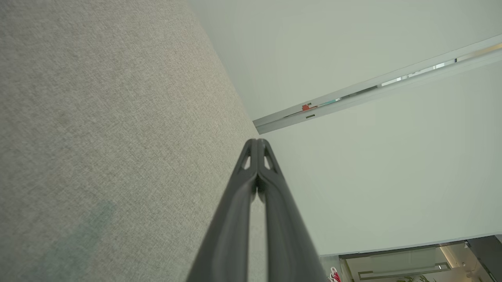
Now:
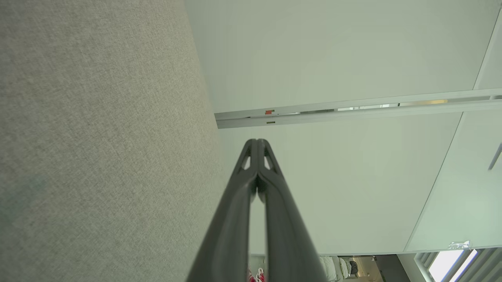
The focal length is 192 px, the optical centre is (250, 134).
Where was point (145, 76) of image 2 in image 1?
[182, 98]
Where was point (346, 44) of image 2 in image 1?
[374, 12]
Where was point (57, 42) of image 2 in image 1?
[108, 85]
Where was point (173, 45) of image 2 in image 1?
[200, 65]
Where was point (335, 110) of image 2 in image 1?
[380, 86]
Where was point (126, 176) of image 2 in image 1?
[184, 188]
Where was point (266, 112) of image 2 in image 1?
[303, 107]
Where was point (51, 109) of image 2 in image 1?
[114, 140]
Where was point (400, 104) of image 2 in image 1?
[457, 59]
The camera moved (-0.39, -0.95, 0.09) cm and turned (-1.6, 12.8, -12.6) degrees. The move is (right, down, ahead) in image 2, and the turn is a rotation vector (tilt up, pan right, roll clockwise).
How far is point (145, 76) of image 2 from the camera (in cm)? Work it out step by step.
Same point in image 1: (182, 98)
Lens distortion: small
Corrected for the turn = (182, 98) rotated by (1.6, -12.8, 12.6) degrees = (140, 67)
Parallax in y = 67 - 76 = -9 px, too small to triangulate
Depth by eye ~ 21.5 cm
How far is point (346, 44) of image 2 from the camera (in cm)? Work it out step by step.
Same point in image 1: (374, 12)
Lens distortion: small
Corrected for the turn = (374, 12) rotated by (1.6, -12.8, 12.6) degrees = (342, 42)
Parallax in x = 342 - 346 = -4 px, too small to triangulate
Depth by eye ~ 62.1 cm
